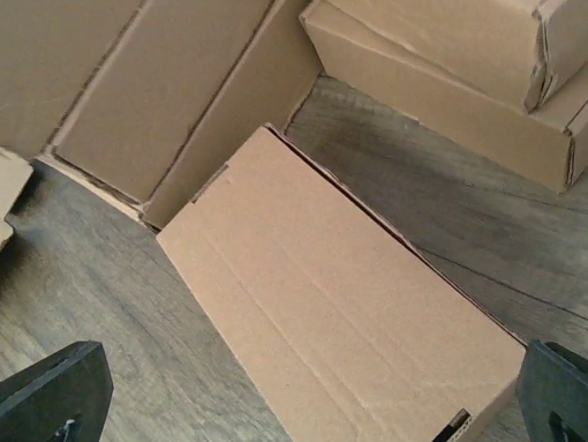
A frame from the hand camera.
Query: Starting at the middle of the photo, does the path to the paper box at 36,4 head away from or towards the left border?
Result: towards
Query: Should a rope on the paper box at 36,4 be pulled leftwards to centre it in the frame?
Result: no
